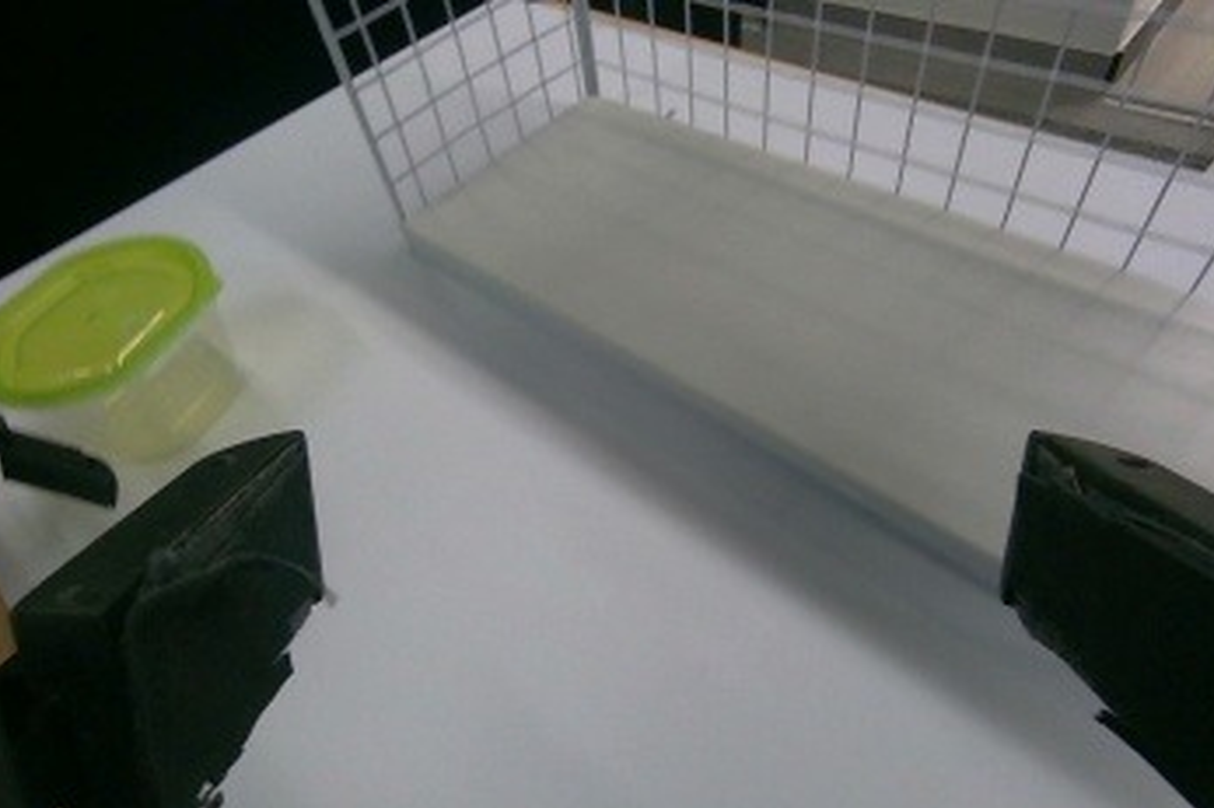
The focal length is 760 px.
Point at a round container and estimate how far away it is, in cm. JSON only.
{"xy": [96, 355], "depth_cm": 30.9}
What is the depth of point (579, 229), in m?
0.383
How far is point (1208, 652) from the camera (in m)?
0.065
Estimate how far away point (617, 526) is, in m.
0.290
